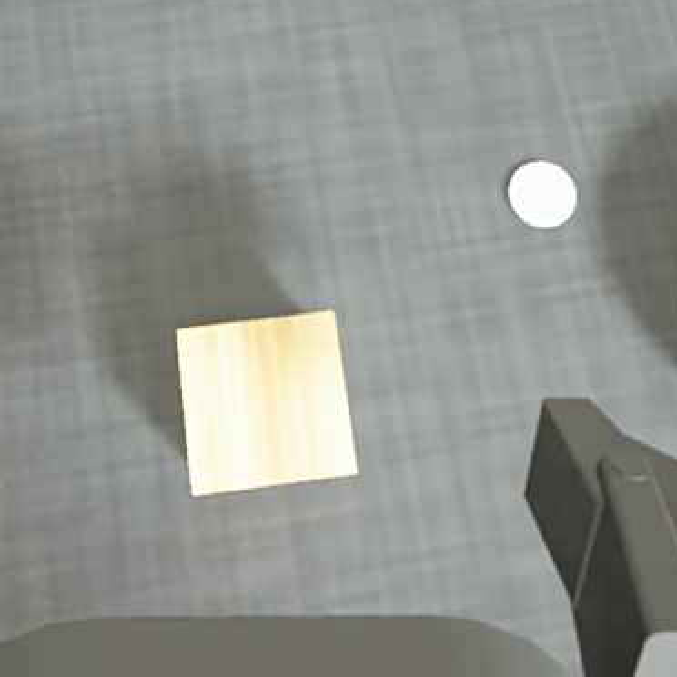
Query: What forward advance puts the fingertips level with the block at <264, 403>? Use a full sentence.
Result: Only counting the approach direction, the block at <264, 403> is forward of the fingertip plane by 0.033 m.
Query: how much do we shift the wrist sideways to center the fingers on the coin
Use a full sentence.
Result: Measured sideways from the fingers, the position of the coin is 0.078 m right.
Query: Is the spot at pixel <426, 290> on the gripper's right or left side? Use a full sentence.
Result: The side of the gripper that the spot at pixel <426, 290> is on is the right.
Query: In the wrist cam view, is the coin up or down from where the gripper points, and by how much? Use a full sentence.
Result: In the gripper's frame, the coin sits relative to its pointing line, up or down, at 0.007 m up.
Query: Determine the axial distance between the fingertips and the coin. Use a full sentence.
Result: Only counting the approach direction, the coin is forward of the fingertip plane by 0.095 m.
Query: What is the projected distance from the fingertips to the spot at pixel <426, 290> along the approach direction? Use a full sentence.
Result: The forward distance from the fingertips along the gripper's pointing direction to the spot at pixel <426, 290> is 0.080 m.
